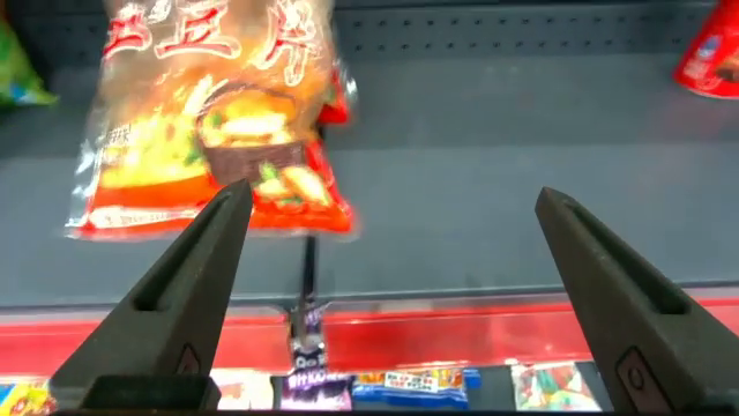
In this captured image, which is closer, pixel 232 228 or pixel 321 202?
pixel 232 228

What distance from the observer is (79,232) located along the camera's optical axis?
0.252 m

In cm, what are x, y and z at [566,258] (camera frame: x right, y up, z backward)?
(5.8, -1.3, -10.8)

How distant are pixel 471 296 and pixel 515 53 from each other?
307 mm

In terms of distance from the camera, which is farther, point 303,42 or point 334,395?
point 334,395

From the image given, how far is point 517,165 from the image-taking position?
290mm

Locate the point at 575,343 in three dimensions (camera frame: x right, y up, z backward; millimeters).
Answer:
(122, -75, -215)

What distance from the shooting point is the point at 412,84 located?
0.368 m

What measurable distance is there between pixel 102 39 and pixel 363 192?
0.340 m

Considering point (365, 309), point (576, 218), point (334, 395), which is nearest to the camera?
point (576, 218)

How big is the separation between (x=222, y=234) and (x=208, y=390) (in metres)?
0.047

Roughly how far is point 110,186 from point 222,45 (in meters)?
0.118

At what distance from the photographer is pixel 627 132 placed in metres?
0.317

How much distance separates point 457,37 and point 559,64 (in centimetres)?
11.1

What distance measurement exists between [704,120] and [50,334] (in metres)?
0.518

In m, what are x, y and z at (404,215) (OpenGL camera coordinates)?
(0.026, 0.000, -0.258)

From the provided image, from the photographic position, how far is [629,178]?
281 mm

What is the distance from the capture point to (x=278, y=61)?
0.238 m

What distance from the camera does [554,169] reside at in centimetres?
28.7

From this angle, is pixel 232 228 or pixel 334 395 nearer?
pixel 232 228

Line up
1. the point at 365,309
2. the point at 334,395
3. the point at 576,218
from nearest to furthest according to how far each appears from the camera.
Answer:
the point at 576,218 < the point at 365,309 < the point at 334,395

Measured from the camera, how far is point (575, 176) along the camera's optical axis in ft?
0.926

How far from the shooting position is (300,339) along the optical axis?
216 mm
